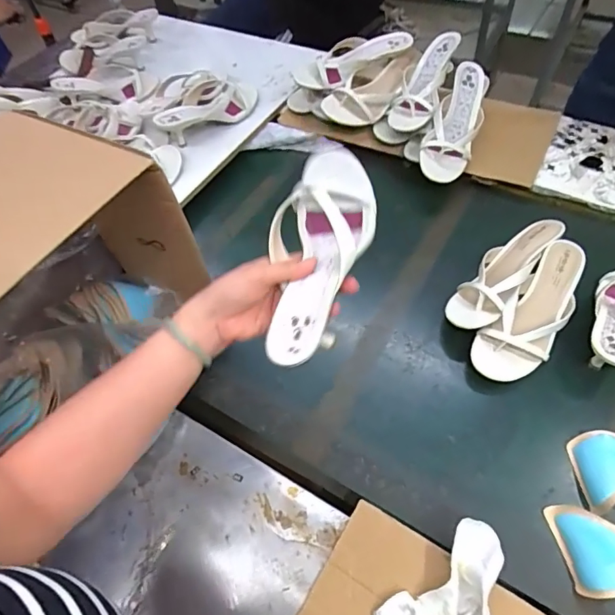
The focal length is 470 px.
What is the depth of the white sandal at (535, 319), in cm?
66.4
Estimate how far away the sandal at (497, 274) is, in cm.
70.1
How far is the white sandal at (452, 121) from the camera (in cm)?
87.0
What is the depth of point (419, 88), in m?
0.90
